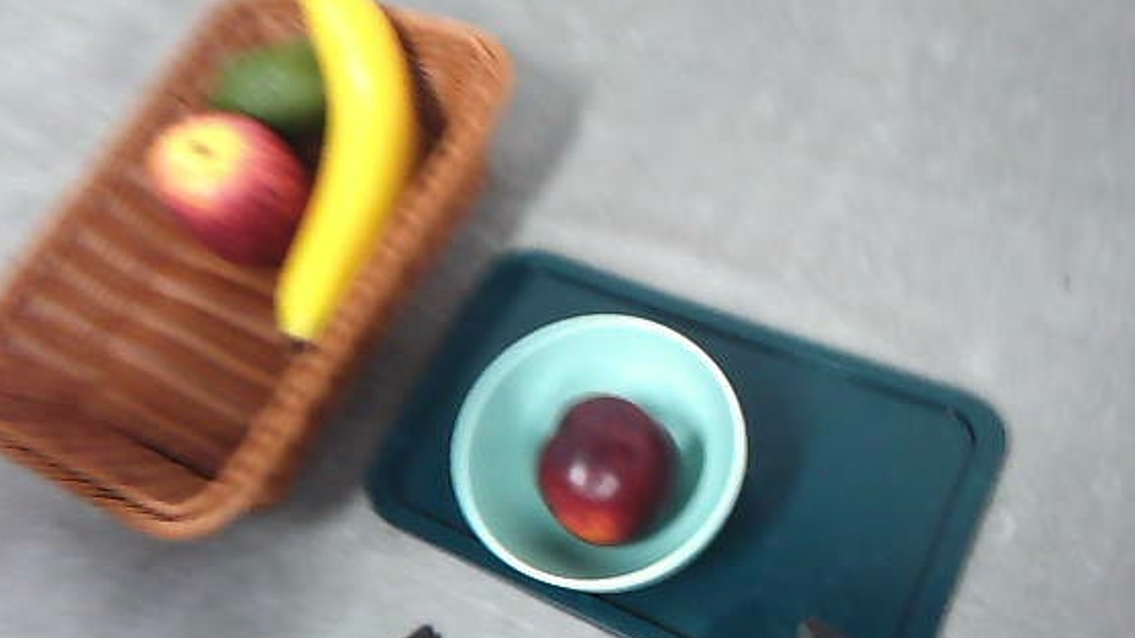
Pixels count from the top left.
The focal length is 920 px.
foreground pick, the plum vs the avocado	plum
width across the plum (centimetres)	5.3
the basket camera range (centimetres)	48.9
